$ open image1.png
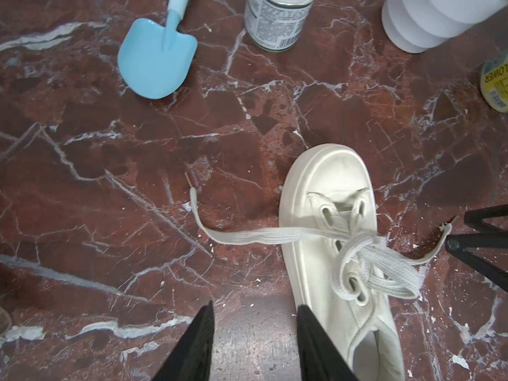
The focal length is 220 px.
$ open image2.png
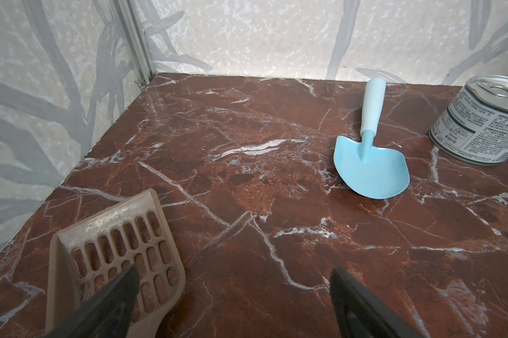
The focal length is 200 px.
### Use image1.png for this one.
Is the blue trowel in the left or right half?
left

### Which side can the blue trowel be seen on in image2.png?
right

